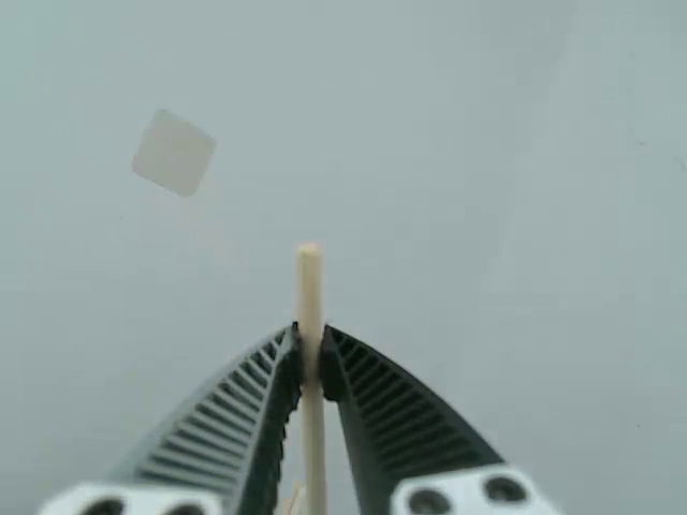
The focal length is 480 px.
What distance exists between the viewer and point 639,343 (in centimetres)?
58.2

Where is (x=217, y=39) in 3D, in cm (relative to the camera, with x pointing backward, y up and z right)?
(-40.0, 18.1, -10.2)

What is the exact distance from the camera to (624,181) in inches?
22.27

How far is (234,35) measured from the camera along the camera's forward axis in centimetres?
40.6

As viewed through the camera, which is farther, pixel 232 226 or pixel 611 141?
pixel 611 141

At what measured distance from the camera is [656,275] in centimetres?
56.5

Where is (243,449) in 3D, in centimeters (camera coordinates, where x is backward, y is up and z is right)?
(-8.6, -3.4, -1.7)

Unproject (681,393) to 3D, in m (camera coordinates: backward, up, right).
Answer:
(-0.568, -0.158, 0.398)

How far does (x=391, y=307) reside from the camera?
0.567 meters

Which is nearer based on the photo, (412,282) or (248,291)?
(248,291)

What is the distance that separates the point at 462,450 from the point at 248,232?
1.269ft

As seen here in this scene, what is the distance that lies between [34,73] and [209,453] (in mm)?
347

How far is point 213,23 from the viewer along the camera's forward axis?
39.5 cm

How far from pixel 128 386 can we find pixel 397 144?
351mm

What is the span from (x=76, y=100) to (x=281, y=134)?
0.168m

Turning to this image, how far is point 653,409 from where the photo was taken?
582 millimetres

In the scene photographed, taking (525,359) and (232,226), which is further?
(525,359)

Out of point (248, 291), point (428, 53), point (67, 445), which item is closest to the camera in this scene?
point (67, 445)

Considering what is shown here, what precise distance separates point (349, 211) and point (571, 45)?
13.11 inches

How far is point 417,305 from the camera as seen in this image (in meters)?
0.591

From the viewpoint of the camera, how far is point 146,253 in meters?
0.402

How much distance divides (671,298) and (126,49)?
609mm

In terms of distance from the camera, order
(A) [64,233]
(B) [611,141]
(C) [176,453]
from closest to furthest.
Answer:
(C) [176,453] < (A) [64,233] < (B) [611,141]
